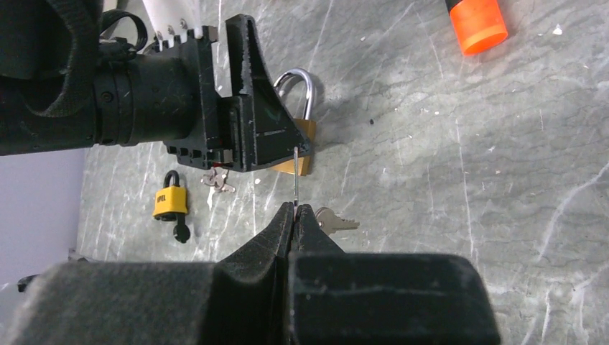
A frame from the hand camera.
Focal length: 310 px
If you flipped this picture across its vertical axis, on which side of the orange-tipped marker at (478, 24) would the brass padlock at (307, 125) be: left or right?
A) right B) left
Answer:
A
If a sheet slid horizontally across the camera's lens and covered the brass padlock at (307, 125) before the orange-tipped marker at (478, 24), which side did it come in from, right or left?
A) right B) left
Answer:
B
